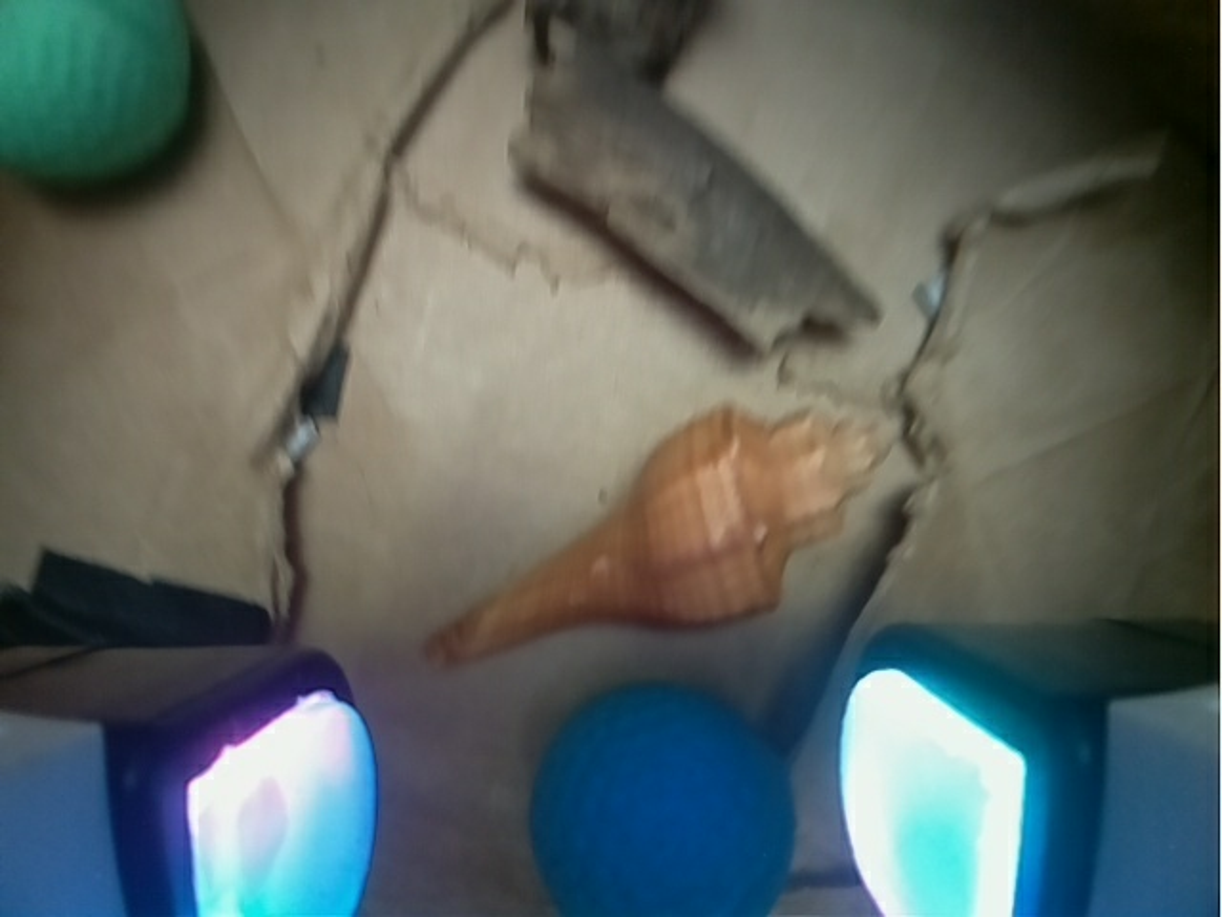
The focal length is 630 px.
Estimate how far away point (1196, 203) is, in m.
0.106
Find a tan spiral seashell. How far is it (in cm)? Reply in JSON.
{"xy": [695, 528], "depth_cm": 9.0}
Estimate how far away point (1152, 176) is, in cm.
10.6
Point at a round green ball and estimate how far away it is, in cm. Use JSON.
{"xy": [86, 79], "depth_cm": 8.2}
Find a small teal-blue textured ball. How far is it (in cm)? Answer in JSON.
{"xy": [661, 803], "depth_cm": 8.7}
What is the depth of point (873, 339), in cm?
11.2
